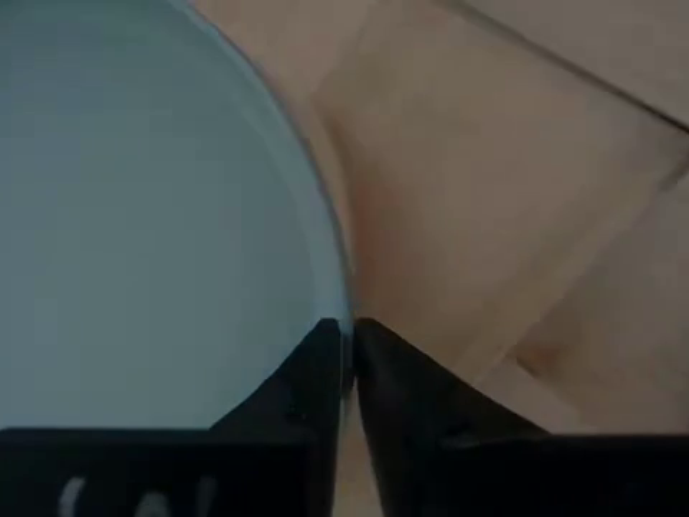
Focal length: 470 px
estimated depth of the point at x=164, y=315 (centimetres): 14
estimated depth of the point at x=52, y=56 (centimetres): 13
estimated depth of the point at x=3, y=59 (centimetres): 13
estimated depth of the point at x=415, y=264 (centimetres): 17
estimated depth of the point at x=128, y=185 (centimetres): 14
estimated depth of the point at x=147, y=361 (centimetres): 15
